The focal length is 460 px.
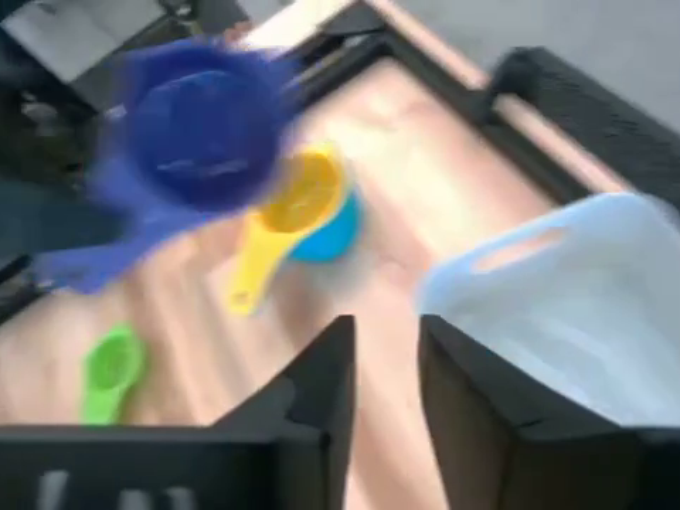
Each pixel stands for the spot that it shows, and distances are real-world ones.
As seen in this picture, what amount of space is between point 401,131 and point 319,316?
0.187 meters

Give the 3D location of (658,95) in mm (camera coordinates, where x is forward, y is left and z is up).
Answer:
(1244, -870, 436)

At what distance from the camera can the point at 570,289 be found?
30.9 cm

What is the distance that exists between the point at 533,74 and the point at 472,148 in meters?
0.081

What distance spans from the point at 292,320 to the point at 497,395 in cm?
31.1

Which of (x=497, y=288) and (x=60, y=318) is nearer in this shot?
(x=497, y=288)

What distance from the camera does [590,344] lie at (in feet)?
0.950

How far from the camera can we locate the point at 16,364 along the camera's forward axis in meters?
0.450

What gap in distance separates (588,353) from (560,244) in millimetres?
74

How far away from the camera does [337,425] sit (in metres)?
0.072

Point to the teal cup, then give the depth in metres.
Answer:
[337, 235], 0.367 metres

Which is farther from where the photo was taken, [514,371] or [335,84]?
[335,84]

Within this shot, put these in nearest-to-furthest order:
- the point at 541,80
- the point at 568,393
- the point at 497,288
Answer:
the point at 568,393 < the point at 497,288 < the point at 541,80

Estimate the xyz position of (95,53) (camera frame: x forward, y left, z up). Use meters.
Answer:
(2.052, 1.093, 0.903)

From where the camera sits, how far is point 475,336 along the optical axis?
31.6 cm

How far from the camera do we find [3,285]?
471 millimetres

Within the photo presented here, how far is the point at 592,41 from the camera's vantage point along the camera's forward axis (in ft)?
4.586

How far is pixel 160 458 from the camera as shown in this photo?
0.112 ft
